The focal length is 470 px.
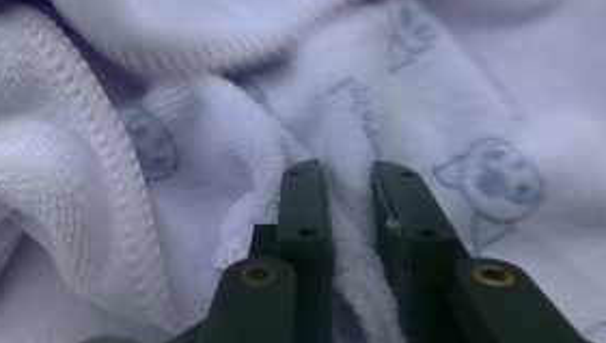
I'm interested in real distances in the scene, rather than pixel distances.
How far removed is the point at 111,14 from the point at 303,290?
0.250ft

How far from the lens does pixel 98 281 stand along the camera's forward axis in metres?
0.096

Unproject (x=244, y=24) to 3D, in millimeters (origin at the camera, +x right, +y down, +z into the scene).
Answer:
(-16, -40, 129)

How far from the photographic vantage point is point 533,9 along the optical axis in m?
0.137

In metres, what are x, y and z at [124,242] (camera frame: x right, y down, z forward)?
(-0.036, 0.014, 0.095)

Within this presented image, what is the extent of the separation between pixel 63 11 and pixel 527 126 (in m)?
0.110

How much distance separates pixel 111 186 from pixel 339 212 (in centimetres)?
4.7

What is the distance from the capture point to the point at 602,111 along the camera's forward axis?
114 mm

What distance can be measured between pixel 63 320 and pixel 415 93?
0.107 meters

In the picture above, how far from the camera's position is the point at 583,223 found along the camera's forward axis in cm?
9.8

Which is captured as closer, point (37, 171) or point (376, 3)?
point (37, 171)

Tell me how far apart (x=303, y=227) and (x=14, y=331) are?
0.084 metres

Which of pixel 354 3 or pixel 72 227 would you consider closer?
pixel 72 227

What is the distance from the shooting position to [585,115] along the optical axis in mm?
113

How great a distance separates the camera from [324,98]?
4.63 inches

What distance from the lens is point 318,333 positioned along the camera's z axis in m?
0.077

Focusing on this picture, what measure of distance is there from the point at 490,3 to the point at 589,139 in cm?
5.5

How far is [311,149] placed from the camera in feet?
0.379

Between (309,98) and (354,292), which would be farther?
(309,98)

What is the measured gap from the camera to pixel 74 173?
0.092 metres

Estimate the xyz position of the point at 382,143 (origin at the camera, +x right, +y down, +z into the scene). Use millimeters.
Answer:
(19, -7, 112)
